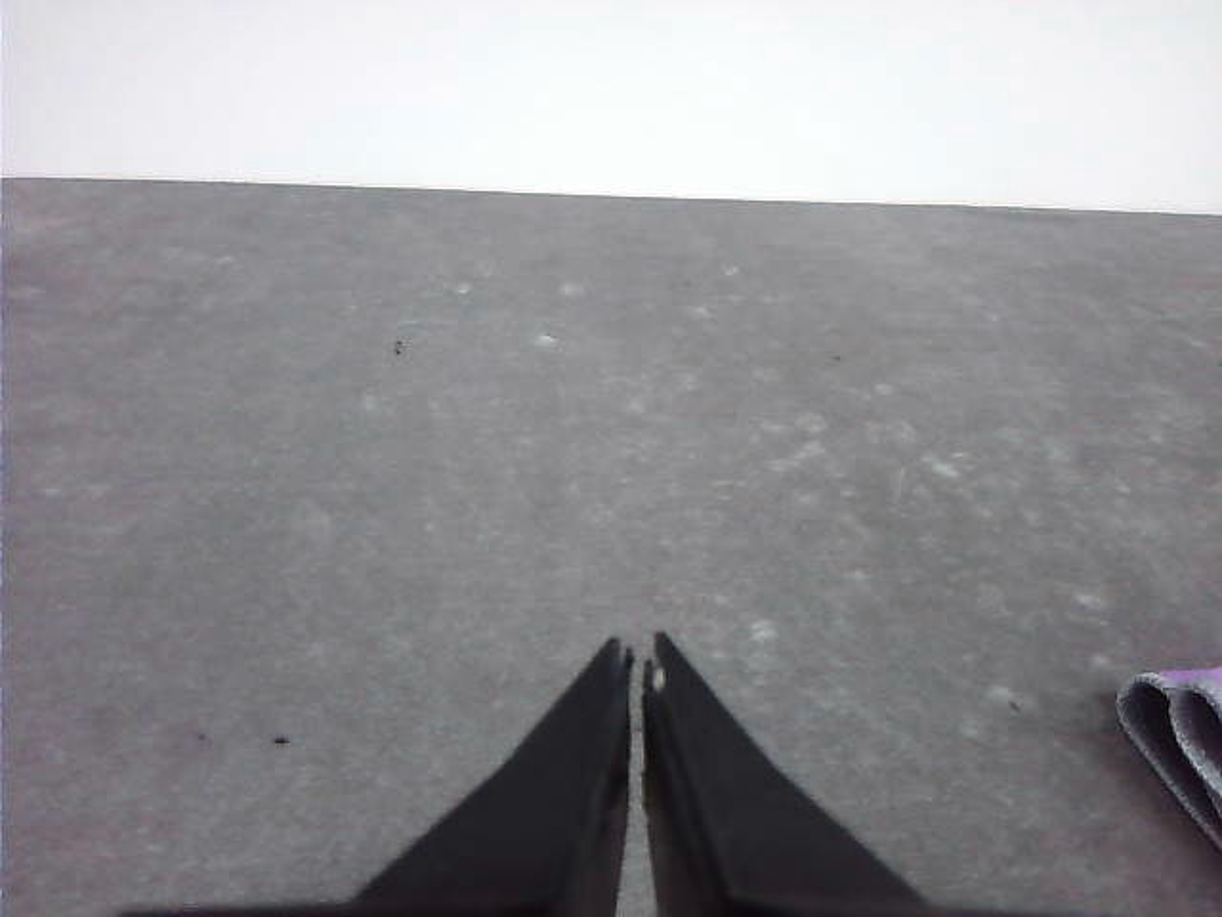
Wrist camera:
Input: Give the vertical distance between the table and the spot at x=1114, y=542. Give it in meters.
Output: 0.000
